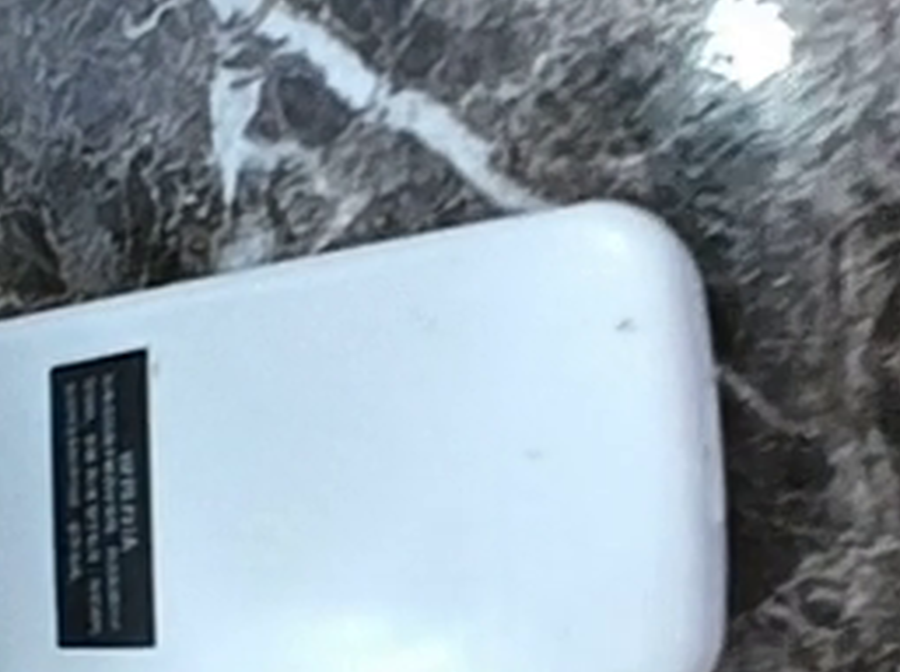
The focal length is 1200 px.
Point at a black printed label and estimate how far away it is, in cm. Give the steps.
Position in the image: (99, 400)
Edges: (98, 363), (106, 646)
Size in the image = sqrt((106 - 98)^2 + (646 - 363)^2) = 283 px
Real size: about 3.6 cm
Depth = focal length * real size / size in the image = 1200 * 3.6 / 283 = 15.3 cm
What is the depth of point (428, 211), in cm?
15.0
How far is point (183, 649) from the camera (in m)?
0.14
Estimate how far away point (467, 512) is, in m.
0.12
